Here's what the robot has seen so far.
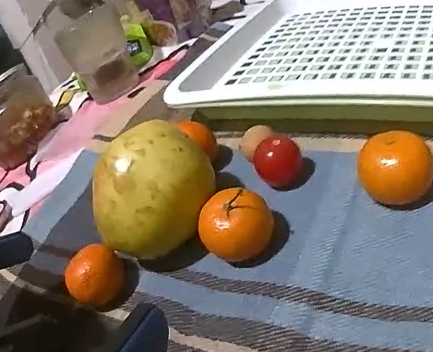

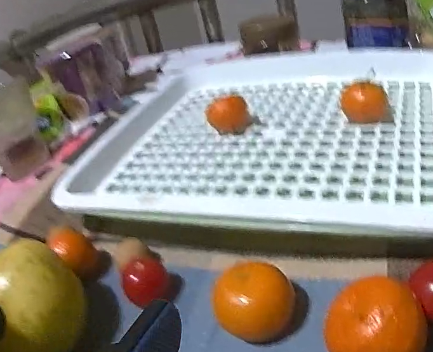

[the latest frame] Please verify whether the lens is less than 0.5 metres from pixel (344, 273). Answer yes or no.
yes
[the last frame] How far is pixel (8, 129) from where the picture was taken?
about 0.431 metres
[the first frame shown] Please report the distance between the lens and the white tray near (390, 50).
about 0.292 metres
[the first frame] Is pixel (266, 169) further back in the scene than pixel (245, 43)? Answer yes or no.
no
